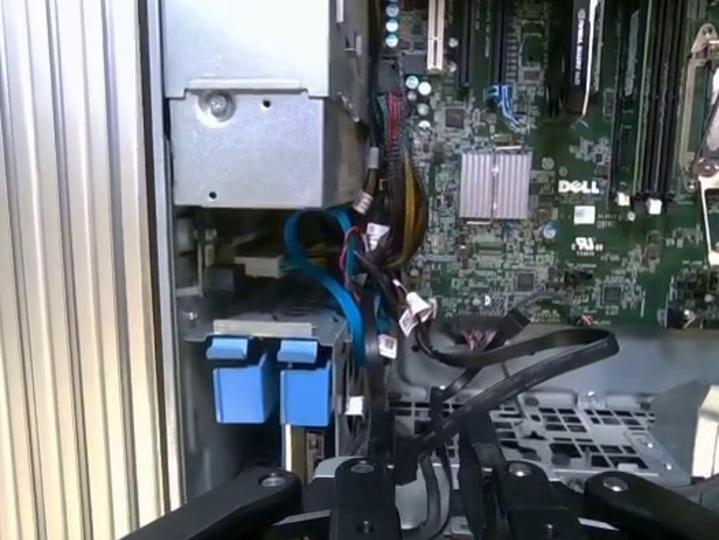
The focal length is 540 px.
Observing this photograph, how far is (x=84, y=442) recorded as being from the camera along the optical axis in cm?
43.5

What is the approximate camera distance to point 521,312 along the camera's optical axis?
0.34 meters

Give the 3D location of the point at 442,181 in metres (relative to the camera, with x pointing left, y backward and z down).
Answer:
(-0.054, -0.349, -0.058)

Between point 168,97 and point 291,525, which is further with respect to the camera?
point 168,97

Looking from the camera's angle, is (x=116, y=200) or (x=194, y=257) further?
(x=116, y=200)

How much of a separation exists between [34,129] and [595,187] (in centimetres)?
39.2

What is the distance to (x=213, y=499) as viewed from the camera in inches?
4.04

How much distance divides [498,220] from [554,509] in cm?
27.2

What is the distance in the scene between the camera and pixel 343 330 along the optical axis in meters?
0.26

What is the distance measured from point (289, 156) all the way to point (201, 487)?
0.17 meters

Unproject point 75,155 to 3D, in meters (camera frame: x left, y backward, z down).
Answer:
(0.204, -0.396, -0.083)

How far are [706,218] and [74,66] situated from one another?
43.4cm

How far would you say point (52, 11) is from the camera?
0.38m

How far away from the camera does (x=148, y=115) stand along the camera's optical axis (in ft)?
0.70

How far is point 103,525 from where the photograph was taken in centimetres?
44.2

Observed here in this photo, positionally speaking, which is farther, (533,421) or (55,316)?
(55,316)

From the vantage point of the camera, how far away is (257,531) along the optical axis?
10.3 cm

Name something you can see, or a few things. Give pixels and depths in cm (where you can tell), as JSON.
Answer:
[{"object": "metal drive cage", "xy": [589, 431], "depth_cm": 33.7}, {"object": "motherboard", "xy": [548, 205], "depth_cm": 34.5}, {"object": "black wire", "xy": [522, 380]}]
